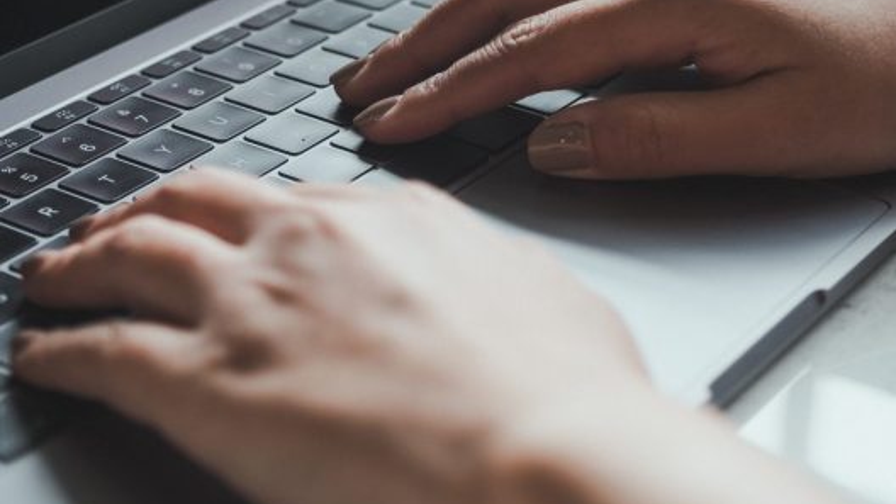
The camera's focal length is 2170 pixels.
<question>How much extra depth does the surface at [599, 39] have over the surface at [698, 433] in meters? Round it. Answer in JSON.</question>
<answer>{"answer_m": 0.13}</answer>
<question>How far from the surface at [214, 109] is the laptop trackpad located at [684, 253] in meters? Round it. Answer in JSON.</question>
<answer>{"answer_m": 0.13}</answer>
<question>Please tell me the depth of the laptop trackpad as seen from the camera. Measure in meters. Round it. Answer in JSON.</question>
<answer>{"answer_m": 0.50}</answer>
<question>If I'm looking through this camera, how far away is the surface at [635, 60] in meters? Round it. Answer in JSON.</question>
<answer>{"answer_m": 0.54}</answer>
